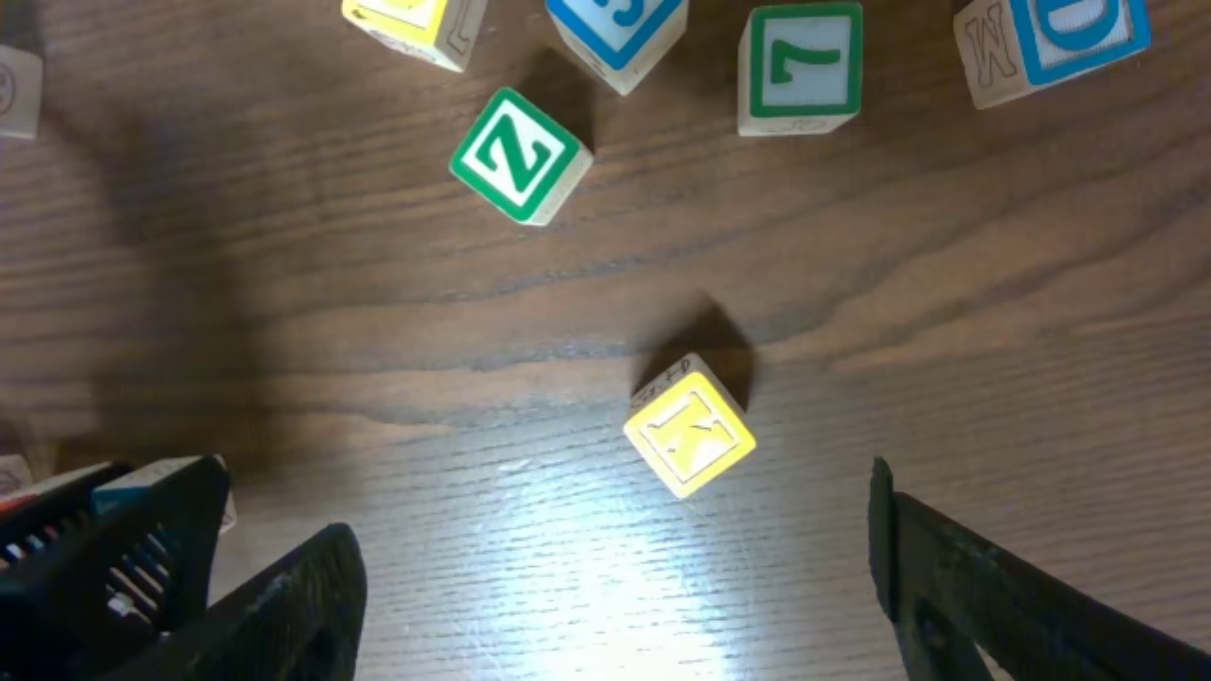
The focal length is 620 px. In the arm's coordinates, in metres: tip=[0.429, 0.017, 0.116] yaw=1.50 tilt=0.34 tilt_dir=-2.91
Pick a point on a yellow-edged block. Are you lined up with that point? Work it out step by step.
Yellow-edged block: pixel (687, 432)
Spot straight below the gripper: (632, 420)
Offset right in the picture ≈ 0.017 m
Offset up in the picture ≈ -0.003 m
Picture right, in the arm's axes = (cos(yaw), sin(yaw)) = (cos(1.50), sin(1.50)) = (0.071, 0.997)
Picture up, in the arm's axes = (-sin(yaw), cos(yaw)) = (-0.997, 0.071)
Move = offset right × picture right + offset up × picture up = 0.017 × (0.071, 0.997) + (-0.003) × (-0.997, 0.071) = (0.004, 0.017) m
Goal = tip + move = (0.429, 0.017) + (0.004, 0.017) = (0.433, 0.034) m
Length of the move = √(0.004² + 0.017²) = 0.017 m
Lined up (within 0.02 m)? 0.017 < 0.02, so yes
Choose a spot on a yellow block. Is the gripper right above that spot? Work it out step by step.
Yellow block: pixel (409, 27)
Spot straight below the gripper: (632, 420)
Offset right in the picture ≈ -0.065 m
Offset up in the picture ≈ 0.116 m
Picture right, in the arm's axes = (cos(yaw), sin(yaw)) = (cos(1.50), sin(1.50)) = (0.071, 0.997)
Picture up, in the arm's axes = (-sin(yaw), cos(yaw)) = (-0.997, 0.071)
Move = offset right × picture right + offset up × picture up = -0.065 × (0.071, 0.997) + 0.116 × (-0.997, 0.071) = (-0.120, -0.057) m
Goal = tip + move = (0.429, 0.017) + (-0.120, -0.057) = (0.309, -0.040) m
Length of the move = √((-0.120)² + (-0.057)²) = 0.133 m
Lined up (within 0.02 m)? 0.133 ≥ 0.02, so no
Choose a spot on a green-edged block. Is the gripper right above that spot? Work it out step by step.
Green-edged block: pixel (523, 161)
Spot straight below the gripper: (632, 420)
Offset right in the picture ≈ -0.033 m
Offset up in the picture ≈ 0.077 m
Picture right, in the arm's axes = (cos(yaw), sin(yaw)) = (cos(1.50), sin(1.50)) = (0.071, 0.997)
Picture up, in the arm's axes = (-sin(yaw), cos(yaw)) = (-0.997, 0.071)
Move = offset right × picture right + offset up × picture up = -0.033 × (0.071, 0.997) + 0.077 × (-0.997, 0.071) = (-0.079, -0.027) m
Goal = tip + move = (0.429, 0.017) + (-0.079, -0.027) = (0.350, -0.010) m
Length of the move = √((-0.079)² + (-0.027)²) = 0.083 m
Lined up (within 0.02 m)? 0.083 ≥ 0.02, so no
